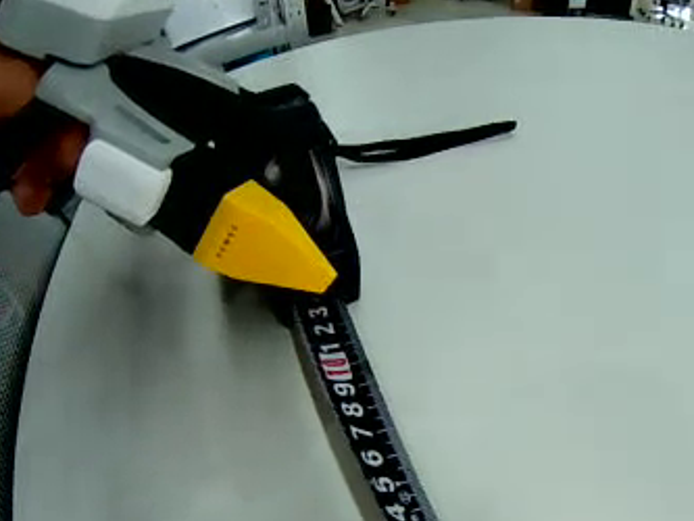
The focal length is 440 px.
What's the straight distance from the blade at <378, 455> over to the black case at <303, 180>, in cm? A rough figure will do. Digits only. 10
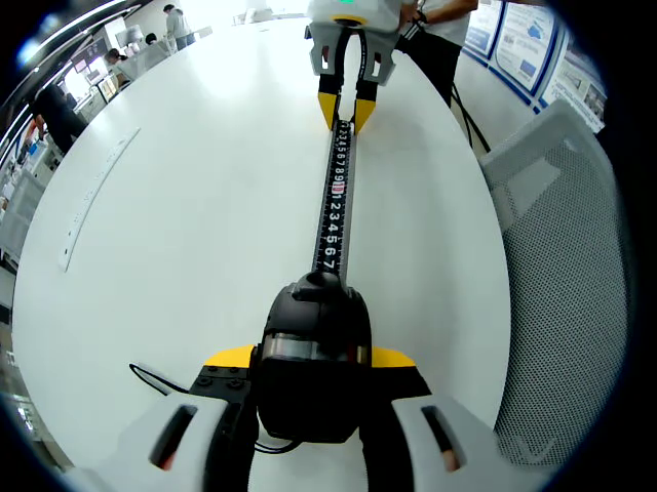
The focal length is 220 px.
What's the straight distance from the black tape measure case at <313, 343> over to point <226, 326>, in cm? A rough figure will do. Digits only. 10
